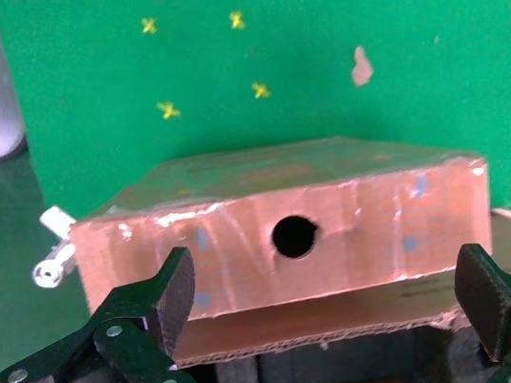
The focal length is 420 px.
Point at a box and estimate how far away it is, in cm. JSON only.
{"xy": [315, 219], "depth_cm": 17.4}
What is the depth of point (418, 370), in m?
0.500
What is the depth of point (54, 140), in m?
0.362
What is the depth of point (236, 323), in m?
0.247
